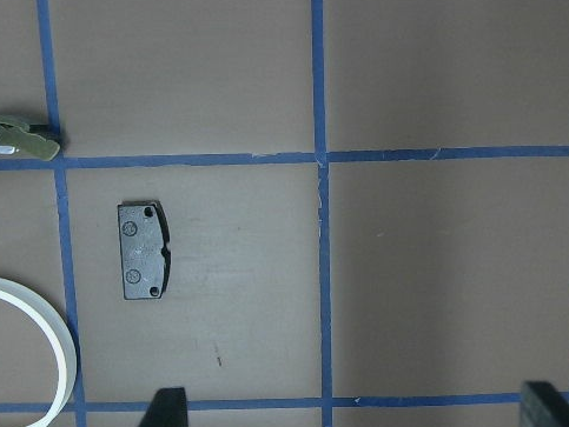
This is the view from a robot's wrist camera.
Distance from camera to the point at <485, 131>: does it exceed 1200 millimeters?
No
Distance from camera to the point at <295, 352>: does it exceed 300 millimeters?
Yes
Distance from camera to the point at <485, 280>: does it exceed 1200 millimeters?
No
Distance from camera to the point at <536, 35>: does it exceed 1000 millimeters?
No
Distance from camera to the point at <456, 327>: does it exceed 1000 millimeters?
No
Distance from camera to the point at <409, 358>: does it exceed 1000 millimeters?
No
